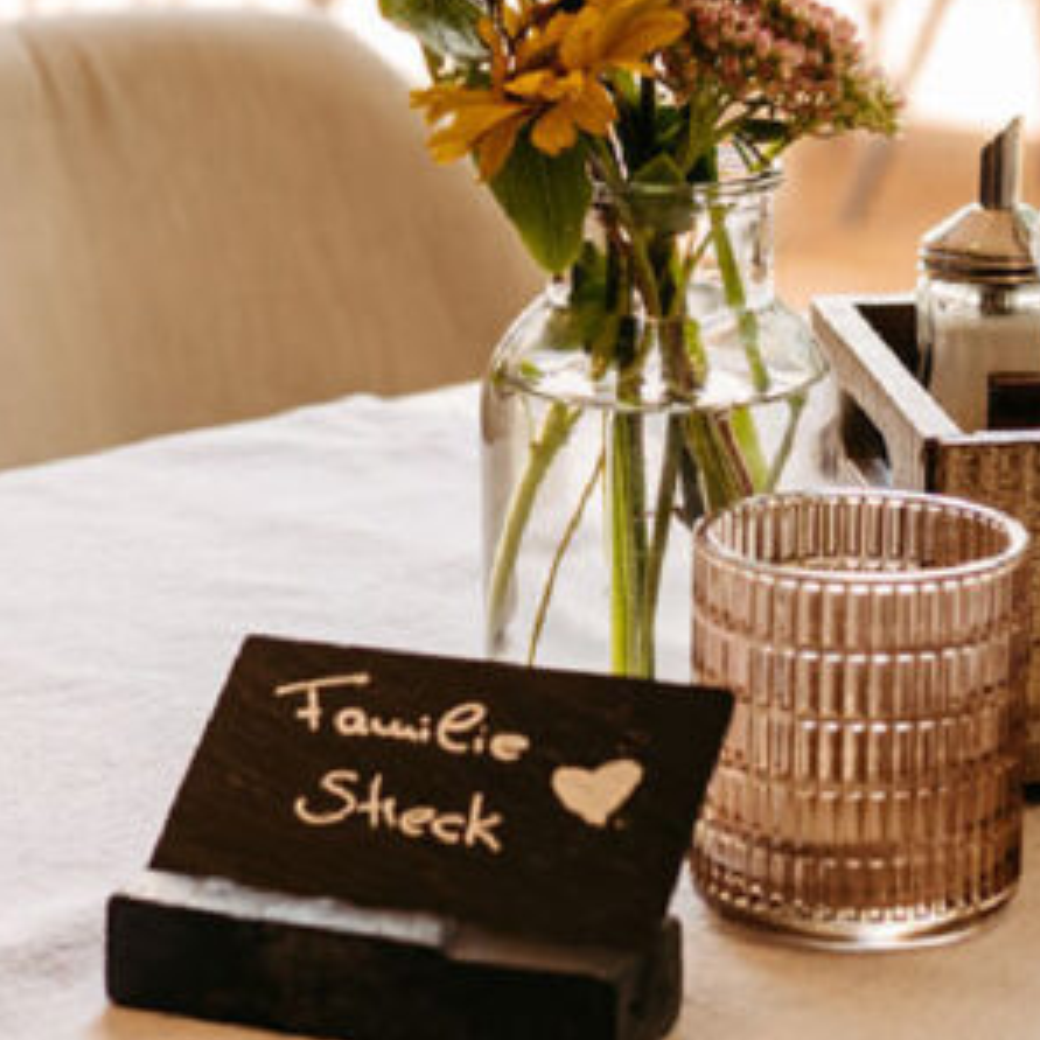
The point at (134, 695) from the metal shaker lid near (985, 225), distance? Estimated: 24 centimetres.
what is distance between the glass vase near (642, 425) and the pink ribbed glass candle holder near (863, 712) 10 centimetres or so.
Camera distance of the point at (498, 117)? Somewhere near 102 centimetres.
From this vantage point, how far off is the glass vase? 105 centimetres from the camera.
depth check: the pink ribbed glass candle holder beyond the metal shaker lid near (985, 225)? no
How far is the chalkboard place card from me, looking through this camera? It's roughly 97 centimetres from the lens.
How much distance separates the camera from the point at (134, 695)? 117 centimetres or so.
